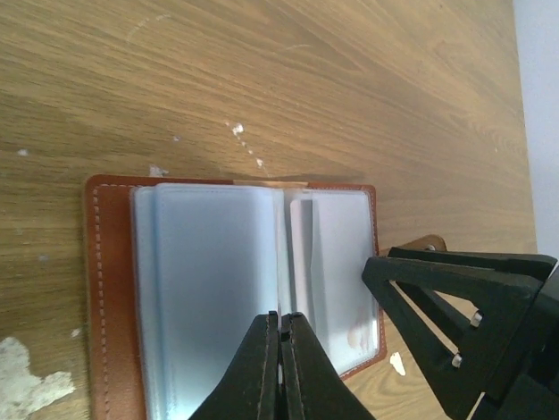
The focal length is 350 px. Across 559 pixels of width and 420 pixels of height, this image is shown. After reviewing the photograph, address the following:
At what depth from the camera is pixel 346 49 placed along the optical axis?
0.22 m

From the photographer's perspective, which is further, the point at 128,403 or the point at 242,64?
the point at 242,64

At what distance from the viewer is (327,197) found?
0.18m

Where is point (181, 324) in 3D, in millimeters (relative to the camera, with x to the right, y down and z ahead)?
(-34, 40, 121)

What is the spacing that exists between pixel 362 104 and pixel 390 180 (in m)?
0.06

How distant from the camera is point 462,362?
14.2 centimetres

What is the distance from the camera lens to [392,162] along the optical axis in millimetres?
248

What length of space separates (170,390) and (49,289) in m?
0.05

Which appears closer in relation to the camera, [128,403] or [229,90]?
[128,403]

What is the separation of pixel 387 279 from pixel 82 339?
0.14 meters

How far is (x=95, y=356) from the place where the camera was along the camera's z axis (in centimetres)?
10.8

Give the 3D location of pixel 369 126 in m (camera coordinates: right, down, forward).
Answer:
(0.059, -0.055, 0.232)

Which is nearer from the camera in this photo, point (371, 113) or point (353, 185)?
point (353, 185)

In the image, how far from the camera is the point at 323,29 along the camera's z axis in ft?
0.68

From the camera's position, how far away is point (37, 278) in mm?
102

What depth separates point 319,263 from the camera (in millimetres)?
173

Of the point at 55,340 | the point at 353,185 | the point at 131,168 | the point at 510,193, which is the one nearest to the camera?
the point at 55,340

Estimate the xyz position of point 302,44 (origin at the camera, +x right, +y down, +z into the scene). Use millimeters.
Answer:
(13, -92, 193)

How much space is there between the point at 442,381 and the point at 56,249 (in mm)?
158

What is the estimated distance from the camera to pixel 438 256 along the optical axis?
0.19m

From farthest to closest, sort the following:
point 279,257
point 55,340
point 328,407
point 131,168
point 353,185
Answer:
1. point 353,185
2. point 279,257
3. point 131,168
4. point 55,340
5. point 328,407

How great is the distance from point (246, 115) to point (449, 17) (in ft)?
1.00

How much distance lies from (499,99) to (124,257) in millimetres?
497
